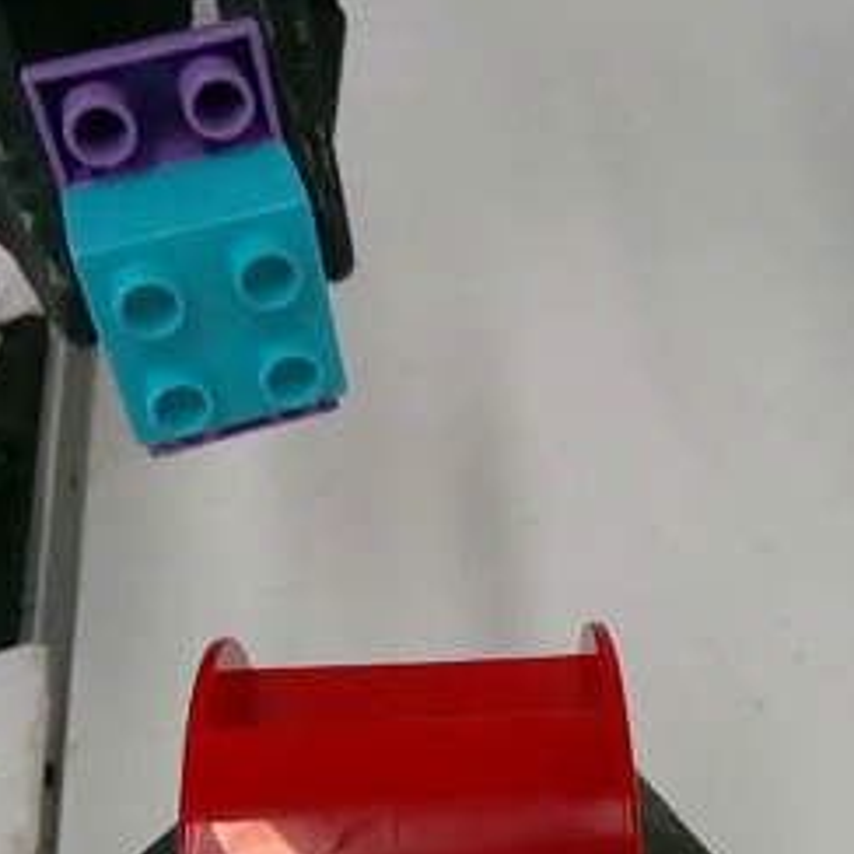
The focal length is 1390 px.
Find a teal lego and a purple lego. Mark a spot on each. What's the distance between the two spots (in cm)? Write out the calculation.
Teal lego: at (197, 257), depth ≈ 18.0 cm
Purple lego: at (176, 99), depth ≈ 18.7 cm
Difference in the image plane ≈ 2.3 cm
Depth difference = 18.7 - 18.0 = 0.7 cm
Distance = √(difference in the image plane² + depth difference²) = √(2.3² + 0.7²) = 2.4 cm
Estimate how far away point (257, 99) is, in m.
0.19
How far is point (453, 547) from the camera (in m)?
0.51
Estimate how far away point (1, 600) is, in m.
0.58
